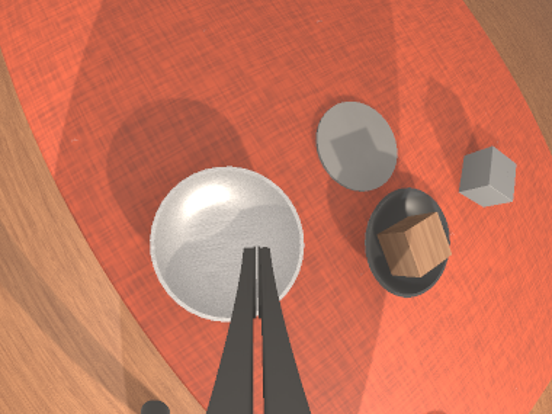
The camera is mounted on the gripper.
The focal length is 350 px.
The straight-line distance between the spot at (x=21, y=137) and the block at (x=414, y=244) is 111.4 centimeters.
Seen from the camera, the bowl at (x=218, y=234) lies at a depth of 27.7 centimeters.
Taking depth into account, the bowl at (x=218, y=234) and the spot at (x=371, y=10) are 30.8 centimeters apart.
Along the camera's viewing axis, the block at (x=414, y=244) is 27.9 centimeters out.
